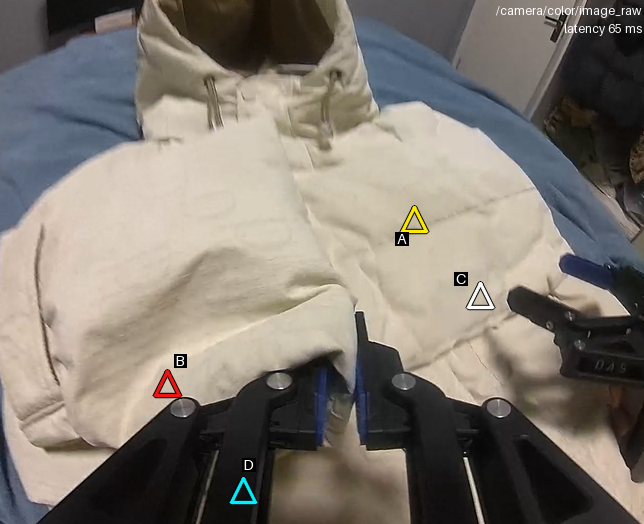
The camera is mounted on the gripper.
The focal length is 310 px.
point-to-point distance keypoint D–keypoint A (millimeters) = 228
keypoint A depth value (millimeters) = 239
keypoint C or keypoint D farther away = keypoint C
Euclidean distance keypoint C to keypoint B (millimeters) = 215
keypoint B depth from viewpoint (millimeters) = 108
